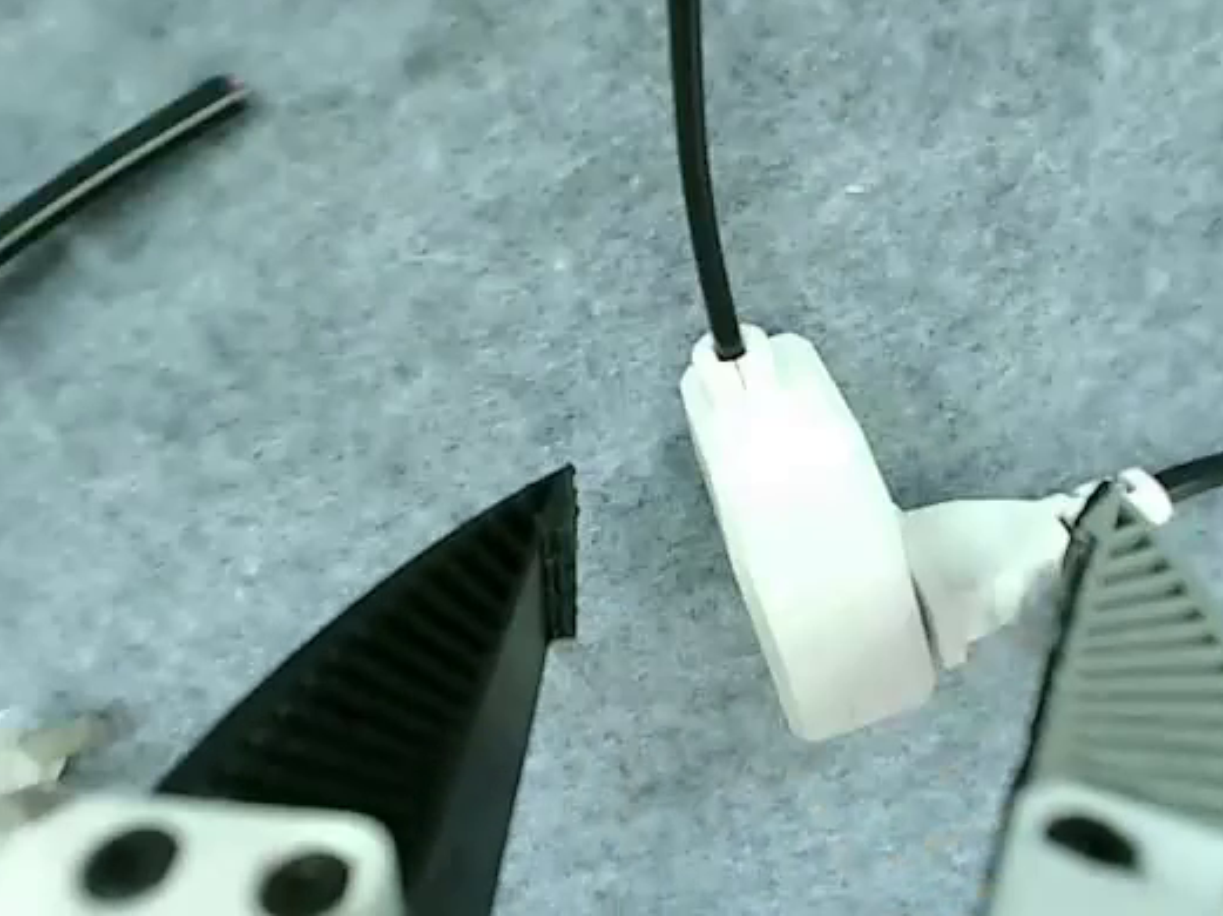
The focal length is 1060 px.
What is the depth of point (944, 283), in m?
0.14
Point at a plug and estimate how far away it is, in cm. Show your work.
Position in the image: (808, 515)
Opposite edges: (749, 327), (872, 721)
Size in the image = sqrt((872 - 749)^2 + (721 - 327)^2) = 413 px
Actual size: about 5.6 cm
Depth = focal length * actual size / size in the image = 1060 * 5.6 / 413 = 14.4 cm
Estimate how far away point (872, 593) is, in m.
0.13
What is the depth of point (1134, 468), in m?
0.16
